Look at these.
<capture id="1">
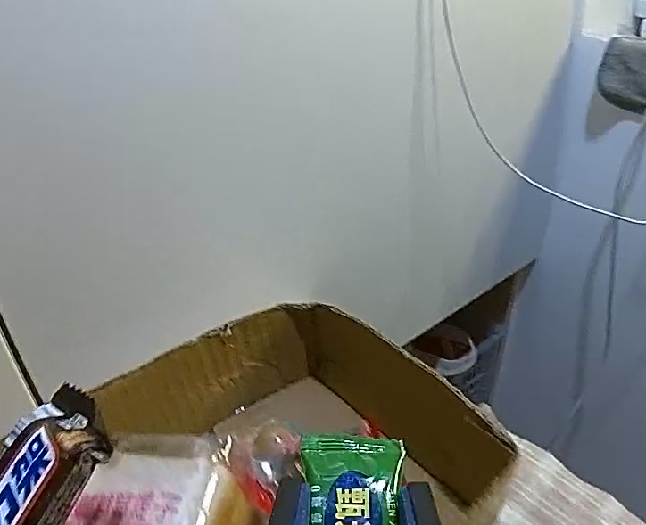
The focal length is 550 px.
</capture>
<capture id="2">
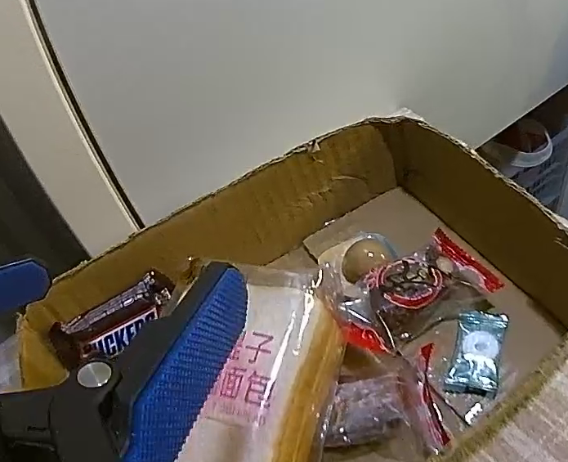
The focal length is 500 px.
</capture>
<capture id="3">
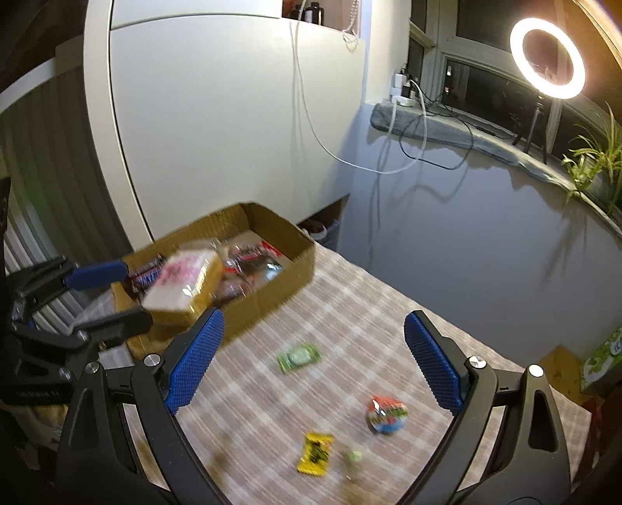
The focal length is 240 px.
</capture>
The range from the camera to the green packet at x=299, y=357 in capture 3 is 249 mm.
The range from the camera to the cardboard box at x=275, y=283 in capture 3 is 270 mm.
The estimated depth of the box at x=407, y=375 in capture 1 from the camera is 282 mm.
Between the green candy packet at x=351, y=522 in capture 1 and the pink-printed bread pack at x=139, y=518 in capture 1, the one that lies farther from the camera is the pink-printed bread pack.
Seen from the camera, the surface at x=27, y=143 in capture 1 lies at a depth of 257 mm.
